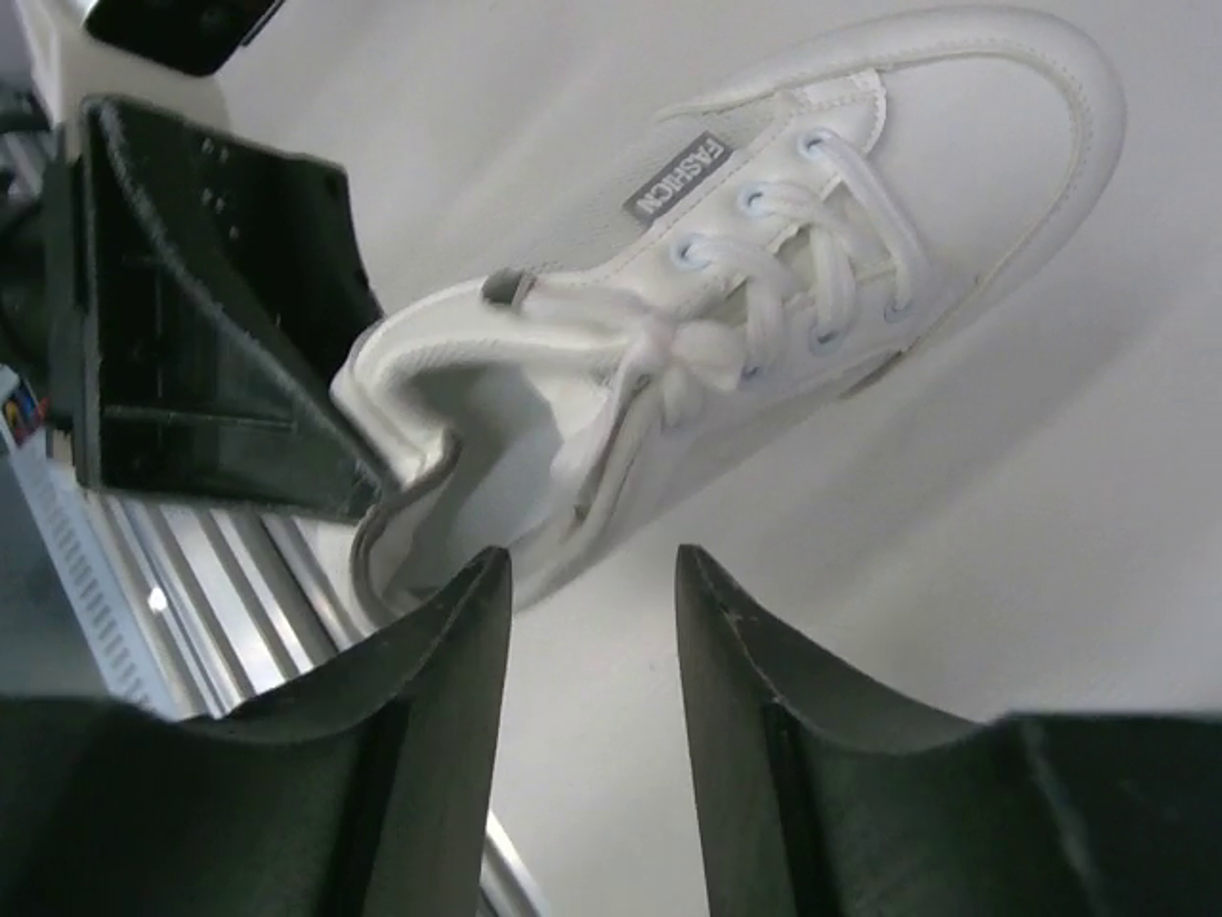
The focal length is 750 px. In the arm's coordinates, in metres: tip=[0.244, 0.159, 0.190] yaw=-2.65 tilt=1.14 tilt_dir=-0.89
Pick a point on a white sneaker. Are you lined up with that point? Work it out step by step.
White sneaker: pixel (854, 195)
Going straight down, the gripper lands at: (753, 605)
Offset right in the picture ≈ 0.054 m
Offset up in the picture ≈ 0.075 m
Picture right, in the arm's axes = (cos(yaw), sin(yaw)) = (cos(-2.65), sin(-2.65)) = (-0.882, -0.472)
Picture up, in the arm's axes = (-sin(yaw), cos(yaw)) = (0.472, -0.882)
Move = offset right * picture right + offset up * picture up = 0.054 * (-0.882, -0.472) + 0.075 * (0.472, -0.882) = (-0.012, -0.092) m
New position = tip + move = (0.244, 0.159) + (-0.012, -0.092) = (0.232, 0.067) m
Distance to move = sqrt((-0.012)^2 + (-0.092)^2) = 0.093 m
Lined up (within 0.02 m)? 0.093 >= 0.02, so no
